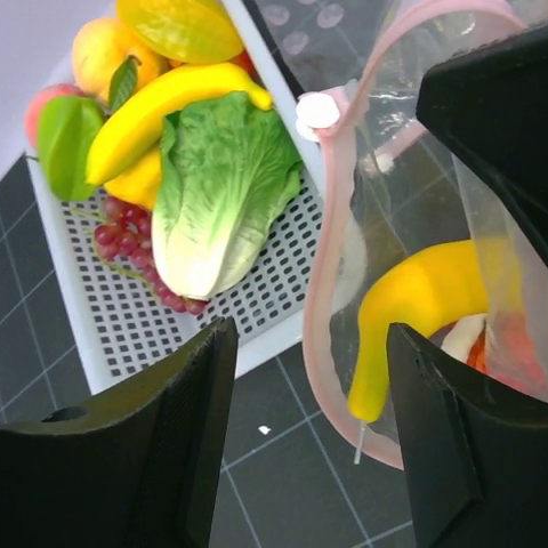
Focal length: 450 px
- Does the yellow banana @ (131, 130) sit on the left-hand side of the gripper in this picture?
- yep
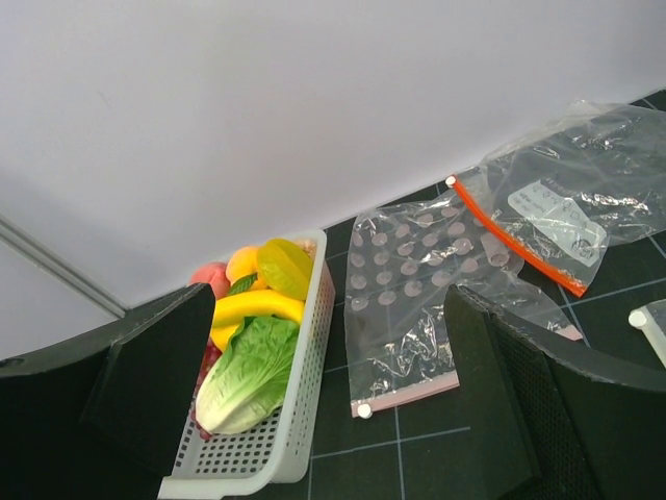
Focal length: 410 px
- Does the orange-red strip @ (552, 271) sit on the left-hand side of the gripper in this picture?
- nope
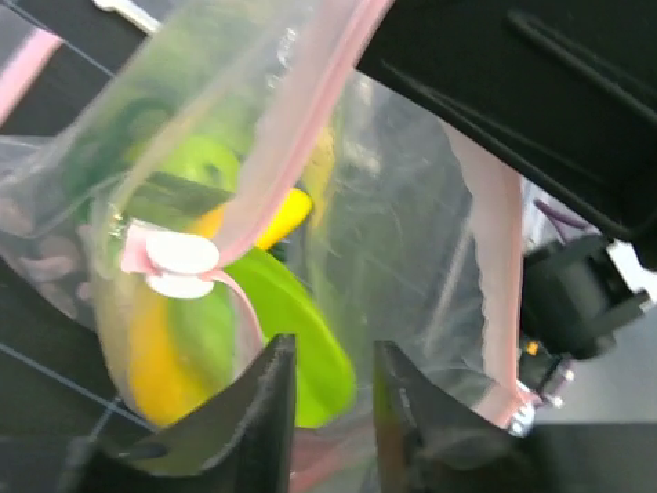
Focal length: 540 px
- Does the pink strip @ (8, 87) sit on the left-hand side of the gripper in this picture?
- yep
